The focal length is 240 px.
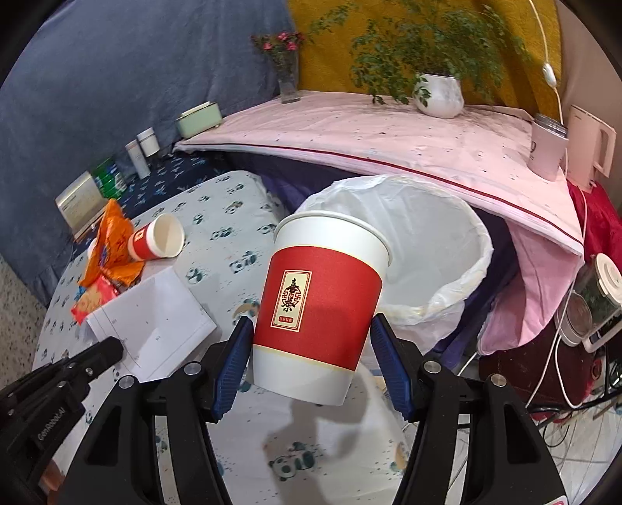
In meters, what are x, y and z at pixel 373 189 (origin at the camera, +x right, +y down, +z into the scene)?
(0.093, -0.110, 0.354)

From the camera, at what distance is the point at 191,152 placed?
0.875 m

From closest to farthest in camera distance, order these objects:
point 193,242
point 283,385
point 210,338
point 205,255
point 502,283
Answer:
point 283,385
point 210,338
point 205,255
point 193,242
point 502,283

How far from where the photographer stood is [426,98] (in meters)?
0.512

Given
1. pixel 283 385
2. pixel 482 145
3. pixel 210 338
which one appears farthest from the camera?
pixel 482 145

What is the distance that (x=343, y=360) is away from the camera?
9.7cm

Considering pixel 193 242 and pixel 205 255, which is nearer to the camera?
pixel 205 255

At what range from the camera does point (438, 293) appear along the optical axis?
0.614 feet

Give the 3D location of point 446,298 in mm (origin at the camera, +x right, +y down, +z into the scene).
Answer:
(117, 32, 186)

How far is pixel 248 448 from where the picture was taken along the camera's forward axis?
14.4cm

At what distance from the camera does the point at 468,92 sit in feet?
1.883

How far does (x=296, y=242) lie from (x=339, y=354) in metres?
0.054

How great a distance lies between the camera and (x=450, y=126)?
481mm

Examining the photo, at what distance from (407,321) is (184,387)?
174 millimetres

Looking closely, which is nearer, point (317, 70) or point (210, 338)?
point (210, 338)

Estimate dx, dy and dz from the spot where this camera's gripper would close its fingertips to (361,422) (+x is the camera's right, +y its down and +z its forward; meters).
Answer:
(0.036, 0.086, 0.022)

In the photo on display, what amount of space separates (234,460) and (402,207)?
402 mm

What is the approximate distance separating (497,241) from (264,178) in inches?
30.81

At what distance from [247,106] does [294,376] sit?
1.361m

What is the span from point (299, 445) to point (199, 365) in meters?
0.128

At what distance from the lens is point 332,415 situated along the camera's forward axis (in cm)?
15.8

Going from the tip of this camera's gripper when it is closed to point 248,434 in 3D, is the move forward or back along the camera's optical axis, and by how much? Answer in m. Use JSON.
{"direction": "forward", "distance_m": 0.023}

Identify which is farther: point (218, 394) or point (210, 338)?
point (210, 338)

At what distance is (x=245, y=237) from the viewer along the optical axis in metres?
0.327

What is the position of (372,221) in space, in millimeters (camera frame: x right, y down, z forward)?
(96, -64, 379)

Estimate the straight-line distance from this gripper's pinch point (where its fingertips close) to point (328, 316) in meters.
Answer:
0.034

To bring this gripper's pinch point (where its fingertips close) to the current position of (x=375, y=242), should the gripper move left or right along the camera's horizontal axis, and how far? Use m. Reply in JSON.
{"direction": "right", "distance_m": 0.030}
